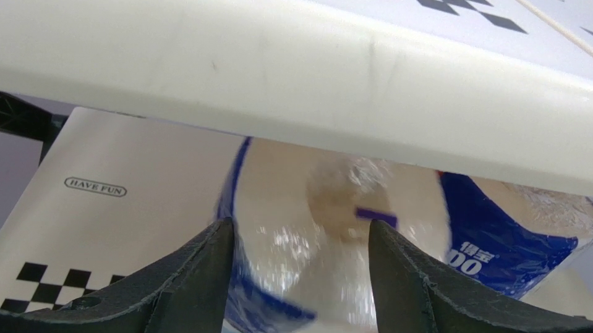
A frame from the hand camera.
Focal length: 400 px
L/R offset to the blue-wrapped roll @ x=337, y=260 = right by 14 mm
